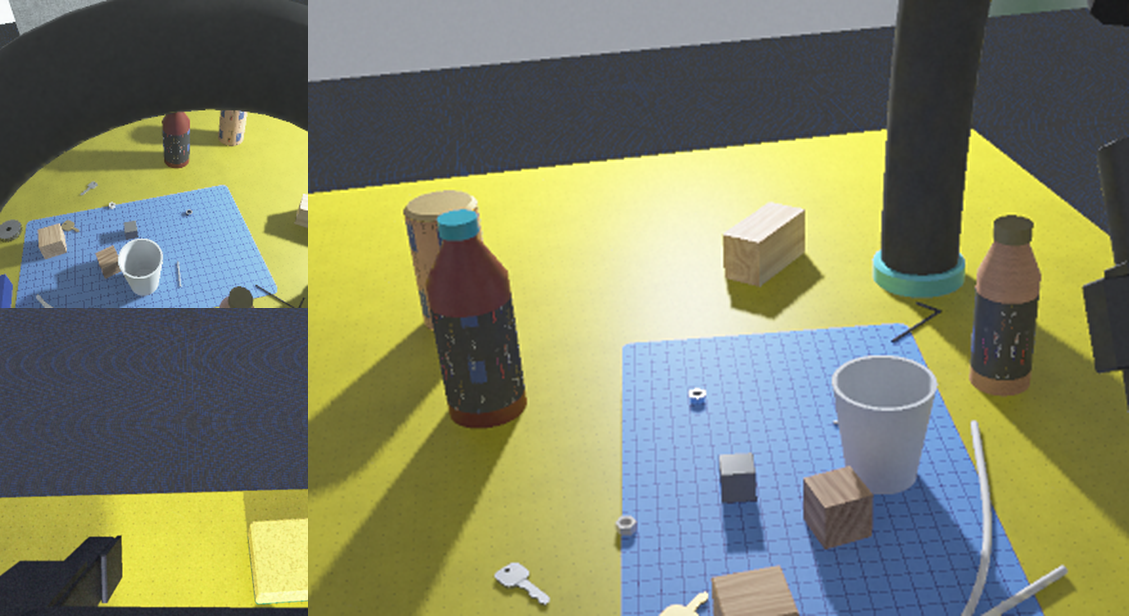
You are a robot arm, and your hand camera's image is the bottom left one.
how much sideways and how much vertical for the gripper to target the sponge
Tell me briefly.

The offset is 59 mm right and 62 mm down.

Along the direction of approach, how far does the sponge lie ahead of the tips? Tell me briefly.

The sponge is 166 mm ahead.

